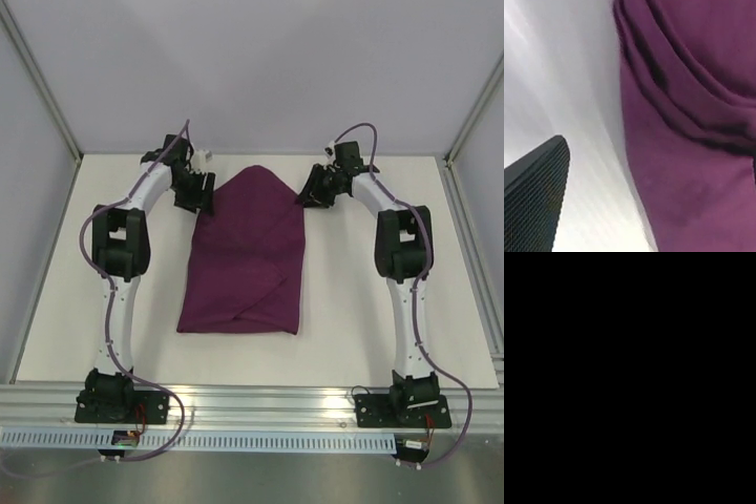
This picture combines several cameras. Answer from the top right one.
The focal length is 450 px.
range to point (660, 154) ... 0.168 m
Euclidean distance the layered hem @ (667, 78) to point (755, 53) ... 0.033 m
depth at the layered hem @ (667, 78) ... 0.153 m
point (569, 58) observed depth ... 0.145 m
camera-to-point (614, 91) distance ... 0.154 m
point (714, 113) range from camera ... 0.162 m
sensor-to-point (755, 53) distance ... 0.154 m
